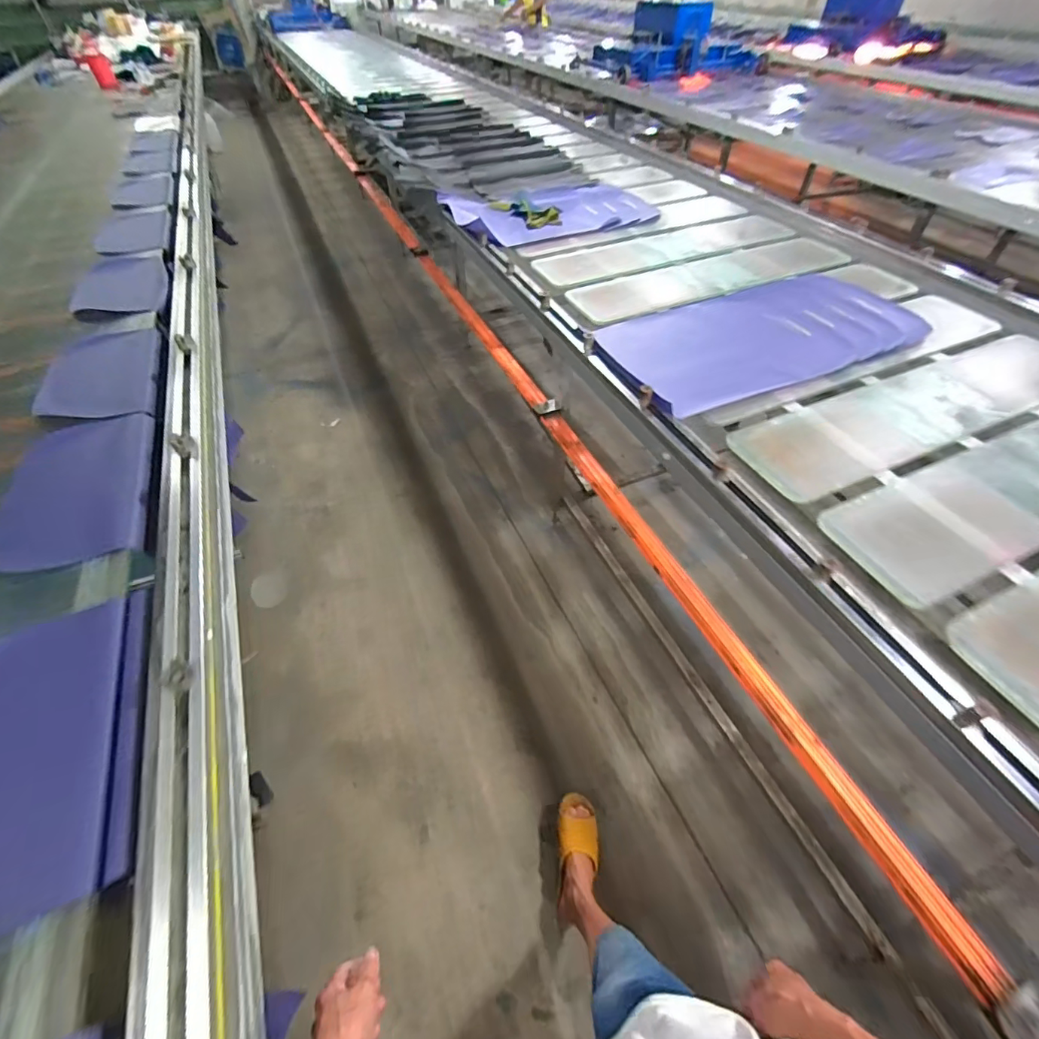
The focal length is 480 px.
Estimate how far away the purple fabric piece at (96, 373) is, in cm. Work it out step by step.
Edges: (35, 396), (157, 386)
Actual size: about 27.3 cm
Size in pixels = sqrt((157 - 35)^2 + (396 - 386)^2) = 122 px
Depth = focal length * actual size / size in pixels = 480 * 27.3 / 122 = 107.4 cm
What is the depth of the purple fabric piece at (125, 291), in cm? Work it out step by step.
Edges: (73, 291), (169, 282)
Actual size: about 26.4 cm
Size in pixels = sqrt((169 - 73)^2 + (291 - 282)^2) = 96 px
Depth = focal length * actual size / size in pixels = 480 * 26.4 / 96 = 132.0 cm
